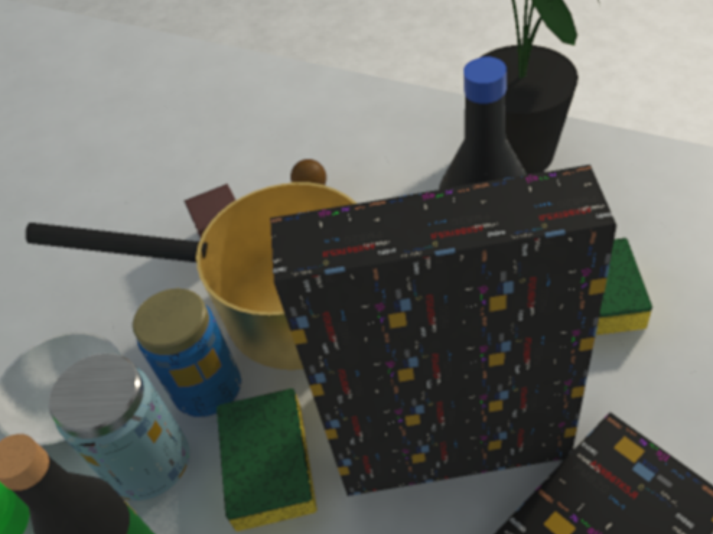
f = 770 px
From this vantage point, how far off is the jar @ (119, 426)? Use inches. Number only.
24.1
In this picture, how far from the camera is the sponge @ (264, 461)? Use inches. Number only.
26.5
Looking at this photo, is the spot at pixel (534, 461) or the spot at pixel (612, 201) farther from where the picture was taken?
spot at pixel (612, 201)
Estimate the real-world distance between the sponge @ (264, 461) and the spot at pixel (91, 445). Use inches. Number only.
5.7
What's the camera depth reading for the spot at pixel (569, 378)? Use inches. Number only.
22.3
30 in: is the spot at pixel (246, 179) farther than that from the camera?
yes
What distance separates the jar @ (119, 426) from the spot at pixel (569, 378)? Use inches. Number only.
13.8
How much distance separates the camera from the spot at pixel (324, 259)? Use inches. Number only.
17.9
